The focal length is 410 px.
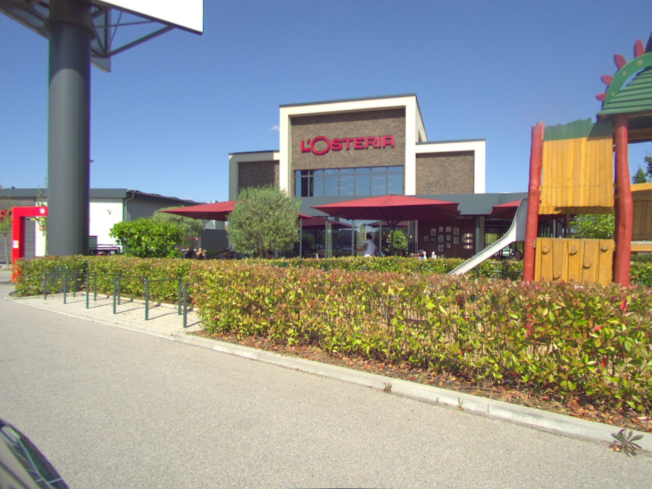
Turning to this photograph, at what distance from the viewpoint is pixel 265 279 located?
576cm

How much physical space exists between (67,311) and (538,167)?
34.2 ft

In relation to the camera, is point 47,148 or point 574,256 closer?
point 574,256

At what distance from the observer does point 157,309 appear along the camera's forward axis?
984 cm

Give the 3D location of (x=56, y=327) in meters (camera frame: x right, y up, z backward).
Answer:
(-5.11, -1.53, -7.99)

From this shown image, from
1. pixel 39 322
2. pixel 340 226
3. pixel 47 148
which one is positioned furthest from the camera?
pixel 340 226

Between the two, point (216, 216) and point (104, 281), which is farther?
point (216, 216)

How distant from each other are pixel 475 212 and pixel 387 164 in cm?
696

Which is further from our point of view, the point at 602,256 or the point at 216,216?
the point at 216,216

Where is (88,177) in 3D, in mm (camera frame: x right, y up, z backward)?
(-8312, 2293, -14665)

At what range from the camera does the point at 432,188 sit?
71.3 ft

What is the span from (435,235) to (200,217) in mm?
12104

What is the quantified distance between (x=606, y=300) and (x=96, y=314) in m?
9.53

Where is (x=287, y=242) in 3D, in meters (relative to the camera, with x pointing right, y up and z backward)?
(-0.89, 0.05, -9.41)

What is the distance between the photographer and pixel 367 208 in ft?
47.8

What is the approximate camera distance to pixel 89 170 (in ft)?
48.2

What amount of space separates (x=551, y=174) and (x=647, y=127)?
1.92m

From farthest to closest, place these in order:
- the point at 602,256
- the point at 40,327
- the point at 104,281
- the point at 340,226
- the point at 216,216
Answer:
the point at 340,226 > the point at 216,216 > the point at 104,281 > the point at 40,327 > the point at 602,256

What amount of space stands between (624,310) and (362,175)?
20.5 m

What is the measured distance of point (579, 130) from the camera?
228 inches

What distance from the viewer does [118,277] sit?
12.3 metres

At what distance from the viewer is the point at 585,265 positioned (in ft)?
18.9

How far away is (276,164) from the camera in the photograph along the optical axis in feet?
80.7
